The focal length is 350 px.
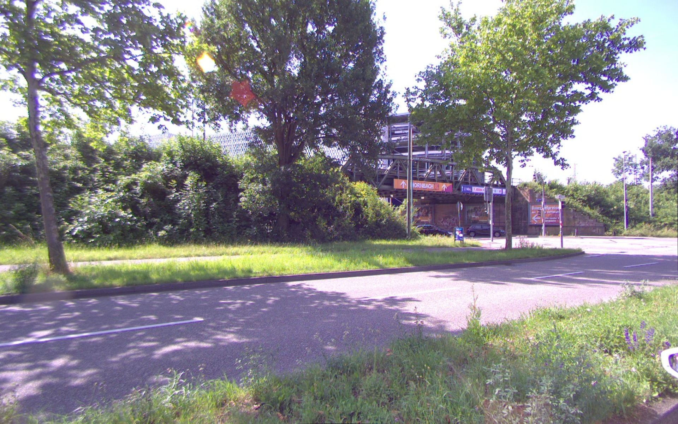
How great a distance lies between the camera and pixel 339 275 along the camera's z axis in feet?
33.9

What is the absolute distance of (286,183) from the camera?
2074 centimetres

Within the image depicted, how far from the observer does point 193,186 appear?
23109mm

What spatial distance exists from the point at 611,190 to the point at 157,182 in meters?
57.1

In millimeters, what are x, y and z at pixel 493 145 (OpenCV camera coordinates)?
(8818, -3845, 20126)

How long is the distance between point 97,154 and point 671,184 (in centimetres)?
8265

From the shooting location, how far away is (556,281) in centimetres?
896

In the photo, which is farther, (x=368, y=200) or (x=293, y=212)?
(x=368, y=200)

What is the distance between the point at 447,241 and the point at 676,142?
72206 millimetres

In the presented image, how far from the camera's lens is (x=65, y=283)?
24.1 ft

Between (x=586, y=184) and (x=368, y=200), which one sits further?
(x=586, y=184)

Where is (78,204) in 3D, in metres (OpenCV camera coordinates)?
(-13.13, -0.47, 17.34)

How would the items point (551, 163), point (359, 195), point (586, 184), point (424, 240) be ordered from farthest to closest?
1. point (586, 184)
2. point (359, 195)
3. point (424, 240)
4. point (551, 163)

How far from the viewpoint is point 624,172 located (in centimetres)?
5323

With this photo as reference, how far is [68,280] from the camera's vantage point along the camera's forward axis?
7498 mm

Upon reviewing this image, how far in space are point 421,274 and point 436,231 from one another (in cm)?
2058

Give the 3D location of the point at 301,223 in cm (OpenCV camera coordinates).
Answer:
(-277, 62, 2398)

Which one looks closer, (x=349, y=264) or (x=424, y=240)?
(x=349, y=264)

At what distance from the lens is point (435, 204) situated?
52743mm

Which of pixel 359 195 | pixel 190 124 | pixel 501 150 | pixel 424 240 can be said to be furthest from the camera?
pixel 359 195

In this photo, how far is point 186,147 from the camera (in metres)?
23.3

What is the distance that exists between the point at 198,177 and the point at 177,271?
1584 cm

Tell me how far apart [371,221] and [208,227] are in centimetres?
1137
